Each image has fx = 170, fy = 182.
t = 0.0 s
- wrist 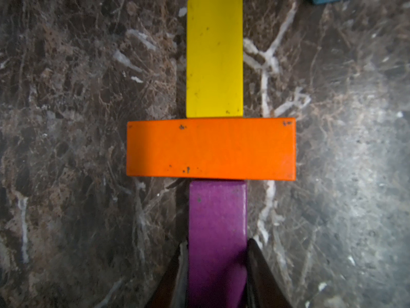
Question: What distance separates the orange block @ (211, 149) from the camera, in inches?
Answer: 3.5

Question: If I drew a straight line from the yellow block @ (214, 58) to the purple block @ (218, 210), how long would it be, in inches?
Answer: 2.9

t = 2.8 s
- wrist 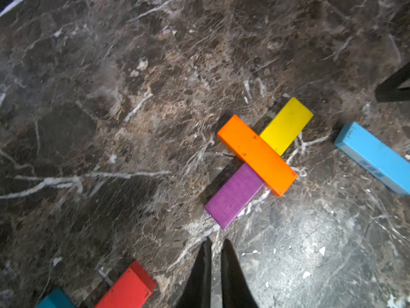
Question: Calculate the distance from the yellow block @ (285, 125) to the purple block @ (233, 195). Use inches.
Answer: 3.6

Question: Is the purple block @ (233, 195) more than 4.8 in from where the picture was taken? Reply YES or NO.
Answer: YES.

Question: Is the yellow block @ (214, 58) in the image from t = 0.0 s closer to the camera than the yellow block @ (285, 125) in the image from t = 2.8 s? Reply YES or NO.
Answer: YES.

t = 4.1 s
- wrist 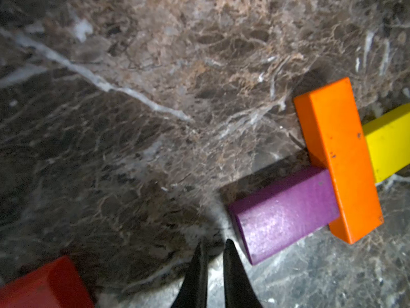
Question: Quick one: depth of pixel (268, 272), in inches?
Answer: 4.2

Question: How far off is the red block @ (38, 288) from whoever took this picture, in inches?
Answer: 2.8

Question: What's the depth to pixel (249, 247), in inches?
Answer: 3.5

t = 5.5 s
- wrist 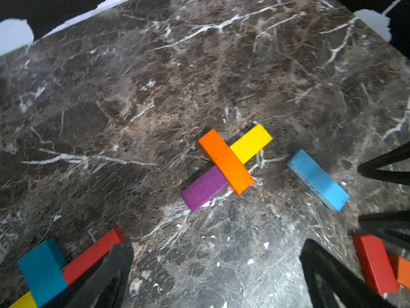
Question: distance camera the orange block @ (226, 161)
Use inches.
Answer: 9.3

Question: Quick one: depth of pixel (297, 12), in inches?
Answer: 13.8

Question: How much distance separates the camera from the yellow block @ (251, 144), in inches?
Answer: 9.6

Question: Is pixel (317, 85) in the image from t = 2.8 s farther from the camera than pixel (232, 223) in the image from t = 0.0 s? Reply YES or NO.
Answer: YES.

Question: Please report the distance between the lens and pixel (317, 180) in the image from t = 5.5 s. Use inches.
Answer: 9.3

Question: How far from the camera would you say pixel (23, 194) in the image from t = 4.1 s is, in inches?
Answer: 3.2

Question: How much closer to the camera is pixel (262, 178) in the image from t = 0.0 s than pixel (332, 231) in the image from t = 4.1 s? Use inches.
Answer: 1.1

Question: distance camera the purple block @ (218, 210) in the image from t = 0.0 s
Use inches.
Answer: 3.4

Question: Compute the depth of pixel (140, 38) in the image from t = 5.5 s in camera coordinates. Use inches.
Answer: 11.9

